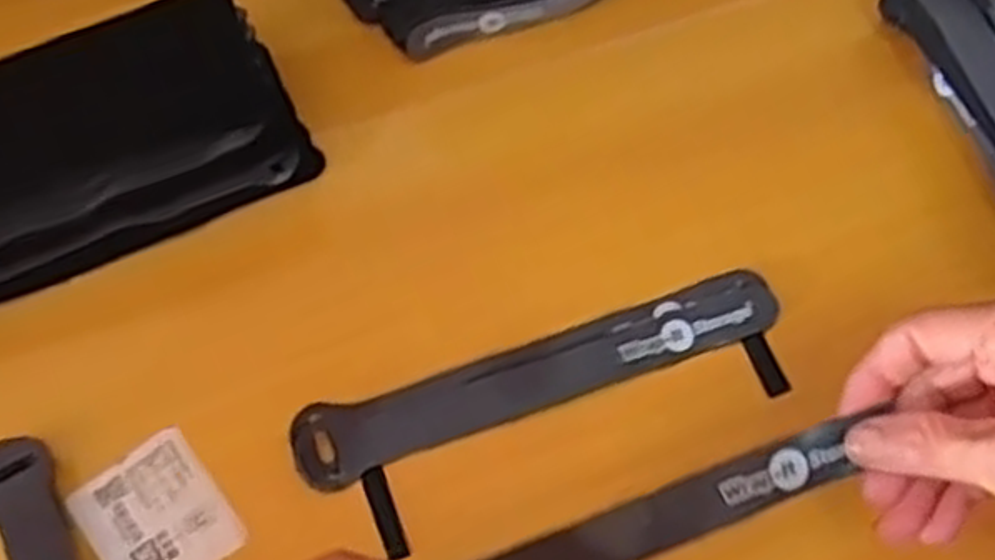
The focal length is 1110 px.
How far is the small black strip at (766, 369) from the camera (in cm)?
44.5
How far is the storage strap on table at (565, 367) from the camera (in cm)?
44.6
